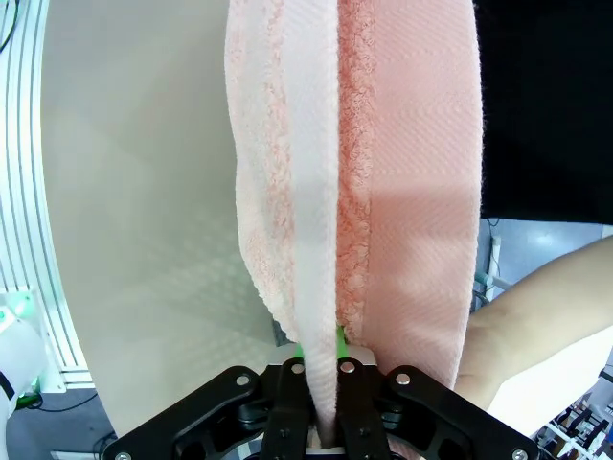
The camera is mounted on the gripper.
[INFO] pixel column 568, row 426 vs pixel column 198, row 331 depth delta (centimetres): 170.9
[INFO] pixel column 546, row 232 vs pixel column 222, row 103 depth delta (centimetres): 159.0
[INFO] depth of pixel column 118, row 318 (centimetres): 45.6
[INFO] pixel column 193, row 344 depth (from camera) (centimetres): 50.2
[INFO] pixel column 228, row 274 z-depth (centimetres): 49.5
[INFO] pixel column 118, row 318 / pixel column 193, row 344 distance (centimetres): 12.5
